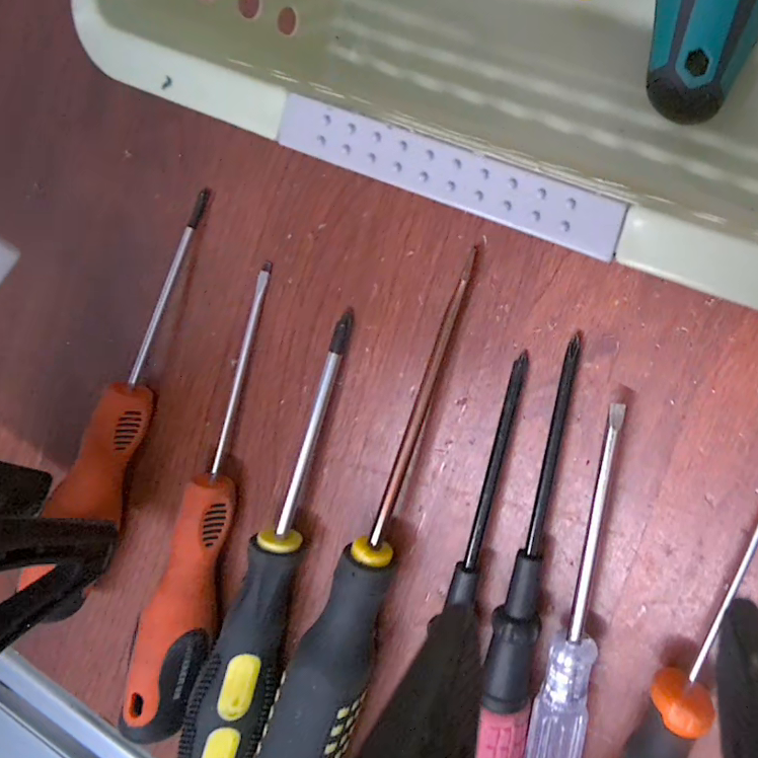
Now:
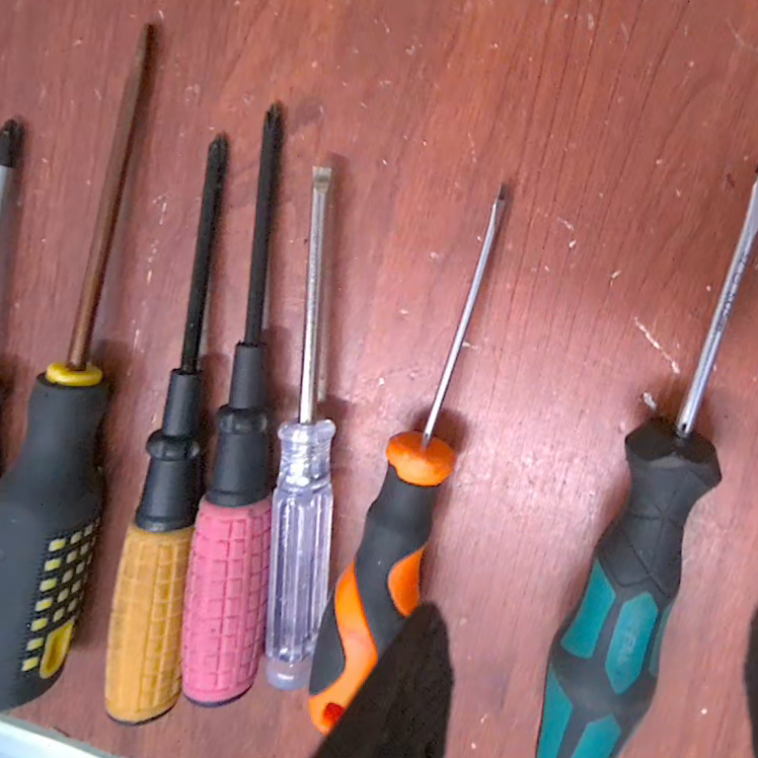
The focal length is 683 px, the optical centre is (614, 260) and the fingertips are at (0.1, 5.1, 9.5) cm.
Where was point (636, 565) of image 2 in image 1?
out of view
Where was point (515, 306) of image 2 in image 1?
out of view
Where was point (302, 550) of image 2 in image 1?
out of view
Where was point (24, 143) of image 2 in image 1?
[353, 332]
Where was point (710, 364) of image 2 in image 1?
out of view
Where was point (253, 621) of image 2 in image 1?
out of view
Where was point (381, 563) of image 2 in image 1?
out of view
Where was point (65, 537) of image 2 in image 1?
[348, 706]
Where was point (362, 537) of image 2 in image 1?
out of view
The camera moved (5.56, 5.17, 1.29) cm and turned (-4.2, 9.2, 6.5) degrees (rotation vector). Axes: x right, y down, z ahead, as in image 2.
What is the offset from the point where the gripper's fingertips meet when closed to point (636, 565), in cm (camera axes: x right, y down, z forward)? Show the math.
Match in image 1: out of view, so can't triangulate
Depth by eye ≈ 18.2 cm
Right of the camera ≈ 0.6 cm
Down from the camera ≈ 7.6 cm
Offset = (right, down, depth) - fingertips = (0.6, 7.6, 18.2) - (0.1, 5.1, 9.5) = (0.5, 2.5, 8.7) cm
Between the fingers? no
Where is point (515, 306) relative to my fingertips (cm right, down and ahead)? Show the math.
Match in image 1: out of view, so can't triangulate
Depth by eye ≈ 20.1 cm
Right of the camera = (x - centre x) × depth / focal length = (515 - 614) × 20.1 / 683 = -2.9 cm
Down from the camera = (y - centre y) × depth / focal length = (306 - 260) × 20.1 / 683 = 1.4 cm
Offset = (right, down, depth) - fingertips = (-2.9, 1.4, 20.1) - (0.1, 5.1, 9.5) = (-3.0, -3.7, 10.6) cm
Between the fingers? no
